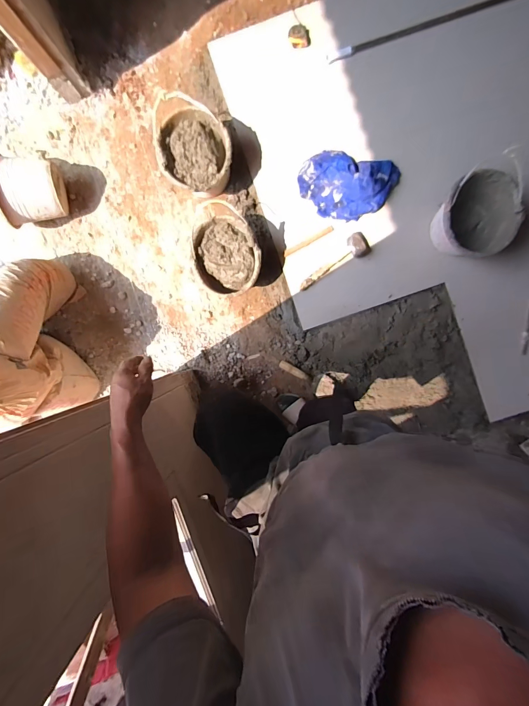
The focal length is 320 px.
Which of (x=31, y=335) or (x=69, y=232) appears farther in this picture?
(x=69, y=232)

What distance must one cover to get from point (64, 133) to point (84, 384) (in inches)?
41.02

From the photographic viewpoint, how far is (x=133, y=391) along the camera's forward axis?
1.616ft

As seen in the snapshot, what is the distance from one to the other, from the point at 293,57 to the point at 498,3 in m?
0.890

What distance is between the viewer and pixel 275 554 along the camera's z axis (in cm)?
31.7

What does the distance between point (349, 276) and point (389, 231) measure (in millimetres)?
227

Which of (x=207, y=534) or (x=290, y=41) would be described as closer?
(x=207, y=534)

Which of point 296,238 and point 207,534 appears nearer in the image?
point 207,534

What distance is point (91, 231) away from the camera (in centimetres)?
136.5

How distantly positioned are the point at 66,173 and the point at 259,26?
38.51 inches

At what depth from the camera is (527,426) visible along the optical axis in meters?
1.343

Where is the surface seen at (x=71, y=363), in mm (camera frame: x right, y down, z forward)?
(-733, 41, 1222)

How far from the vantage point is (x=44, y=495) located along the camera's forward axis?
43.4cm

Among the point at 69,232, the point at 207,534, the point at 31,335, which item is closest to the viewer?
the point at 207,534

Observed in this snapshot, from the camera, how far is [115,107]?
133.0 cm

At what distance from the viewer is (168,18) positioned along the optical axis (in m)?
1.315

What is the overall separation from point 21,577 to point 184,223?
125.8 cm

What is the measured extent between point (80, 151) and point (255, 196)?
0.757 meters

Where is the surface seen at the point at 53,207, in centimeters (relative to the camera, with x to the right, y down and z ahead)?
(-81.2, -55.9, 124.0)

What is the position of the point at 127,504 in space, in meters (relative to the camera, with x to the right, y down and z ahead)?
(-0.161, 0.178, 0.379)

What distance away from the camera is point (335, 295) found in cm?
131.8

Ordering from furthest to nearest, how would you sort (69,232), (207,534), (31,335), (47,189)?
(69,232) > (47,189) > (31,335) > (207,534)

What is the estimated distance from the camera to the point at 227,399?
2.303 ft
